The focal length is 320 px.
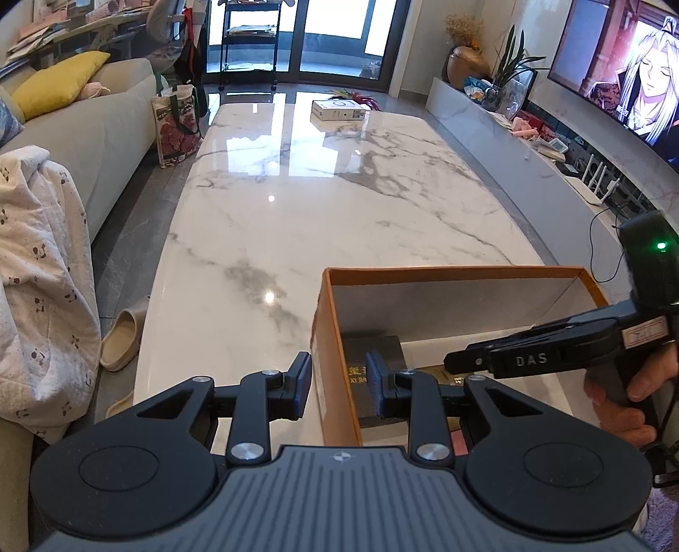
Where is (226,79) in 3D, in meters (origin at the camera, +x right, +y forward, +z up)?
(-0.905, 2.006, 1.608)

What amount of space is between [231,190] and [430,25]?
2.584m

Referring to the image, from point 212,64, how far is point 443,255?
103.32 inches

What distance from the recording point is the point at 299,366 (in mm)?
119

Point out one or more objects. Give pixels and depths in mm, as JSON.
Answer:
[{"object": "marble counter", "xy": [296, 204], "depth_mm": 454}]

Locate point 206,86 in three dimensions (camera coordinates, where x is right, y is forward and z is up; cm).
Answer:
(-106.6, 199.2, 155.6)

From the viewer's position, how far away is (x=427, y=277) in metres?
0.241

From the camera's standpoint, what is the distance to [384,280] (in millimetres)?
232

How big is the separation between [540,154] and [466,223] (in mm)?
1223

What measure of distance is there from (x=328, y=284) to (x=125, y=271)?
870 millimetres

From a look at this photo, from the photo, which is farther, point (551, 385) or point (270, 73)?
point (270, 73)

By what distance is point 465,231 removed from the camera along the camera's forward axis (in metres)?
0.483

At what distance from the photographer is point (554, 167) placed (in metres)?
1.176

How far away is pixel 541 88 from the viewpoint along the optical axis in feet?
4.448

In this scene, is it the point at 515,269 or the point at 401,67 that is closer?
the point at 515,269

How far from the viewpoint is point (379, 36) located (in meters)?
2.149

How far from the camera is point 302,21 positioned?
74.26 inches

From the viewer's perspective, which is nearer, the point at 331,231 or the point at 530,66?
the point at 331,231
